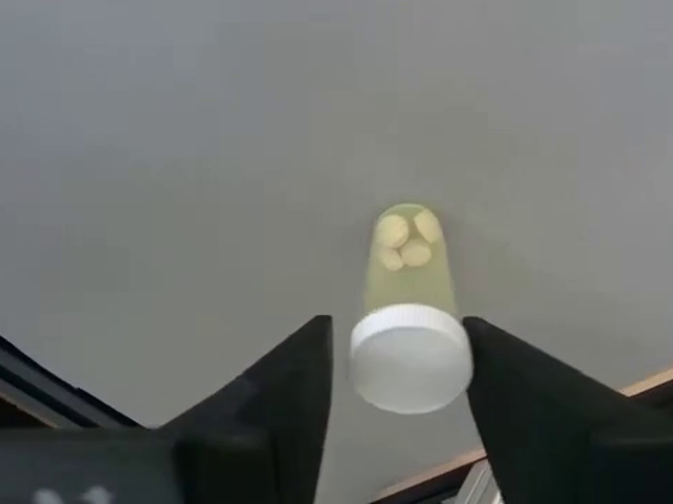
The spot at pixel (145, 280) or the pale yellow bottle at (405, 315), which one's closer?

The pale yellow bottle at (405, 315).

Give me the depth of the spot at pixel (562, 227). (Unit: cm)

14.5 cm.

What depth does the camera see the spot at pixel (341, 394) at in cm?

19.3 cm.

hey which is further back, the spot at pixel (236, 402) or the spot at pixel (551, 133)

The spot at pixel (551, 133).

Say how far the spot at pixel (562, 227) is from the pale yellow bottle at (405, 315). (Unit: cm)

9.0 cm.

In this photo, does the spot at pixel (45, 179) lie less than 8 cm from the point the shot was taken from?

No.

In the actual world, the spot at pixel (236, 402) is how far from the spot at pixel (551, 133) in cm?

11.4 cm.

